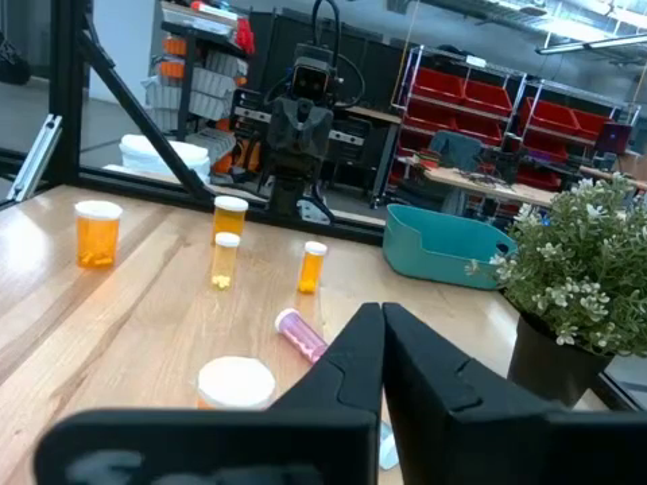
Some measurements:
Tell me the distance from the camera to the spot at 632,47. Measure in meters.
4.48 m
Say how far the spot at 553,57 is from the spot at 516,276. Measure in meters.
5.23 m
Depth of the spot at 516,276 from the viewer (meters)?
0.37 m
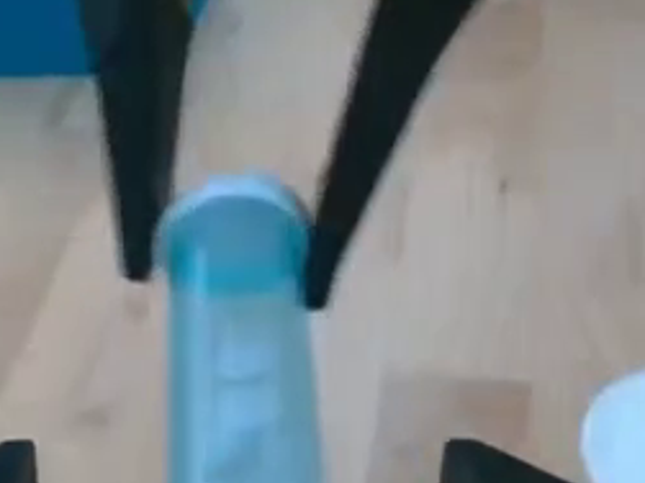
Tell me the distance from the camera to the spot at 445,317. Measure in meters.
0.31 m
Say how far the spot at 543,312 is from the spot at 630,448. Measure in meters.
0.11 m
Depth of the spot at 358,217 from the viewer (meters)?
0.14 m
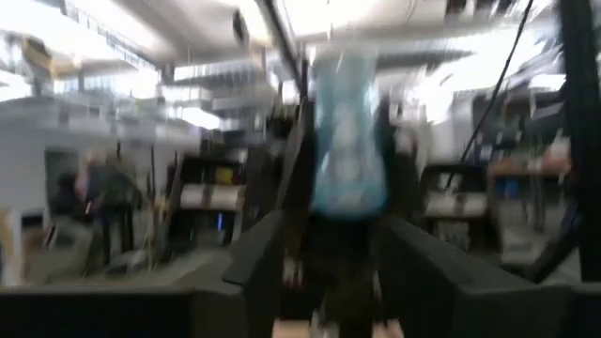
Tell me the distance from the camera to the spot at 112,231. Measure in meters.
4.04 m
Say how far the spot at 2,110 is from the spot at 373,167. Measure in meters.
5.06 m
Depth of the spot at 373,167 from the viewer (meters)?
0.10 m
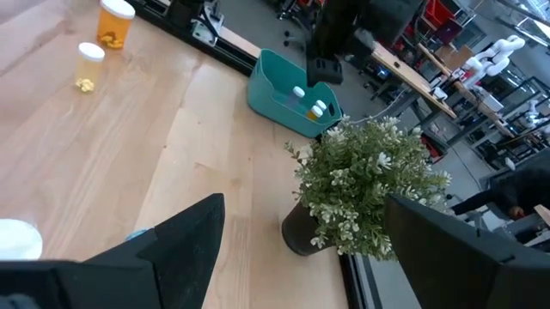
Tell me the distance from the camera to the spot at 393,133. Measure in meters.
0.29 m
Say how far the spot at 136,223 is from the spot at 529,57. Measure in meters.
5.47 m
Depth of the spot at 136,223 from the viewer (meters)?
0.29 m
